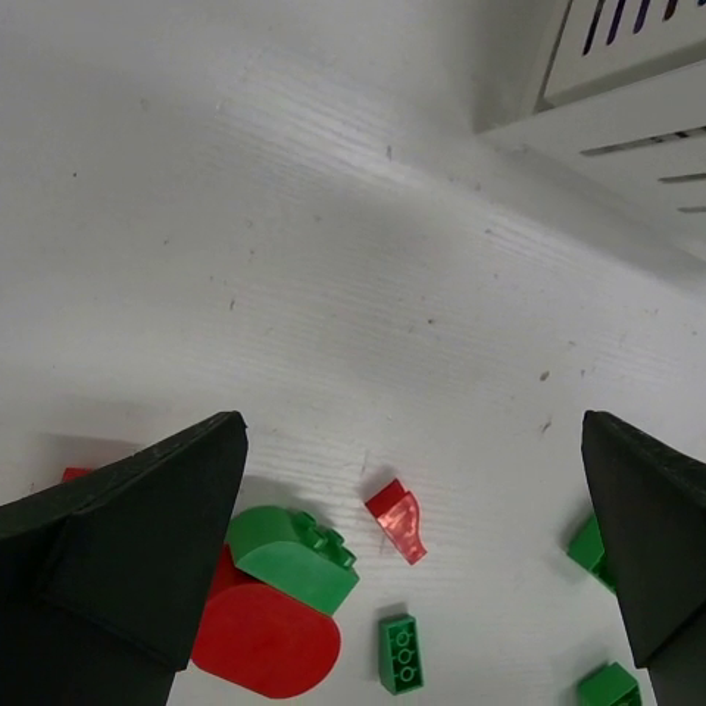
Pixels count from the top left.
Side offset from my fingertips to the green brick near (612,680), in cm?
right: 11.4 cm

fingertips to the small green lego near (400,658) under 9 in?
yes

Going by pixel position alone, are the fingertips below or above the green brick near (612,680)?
above

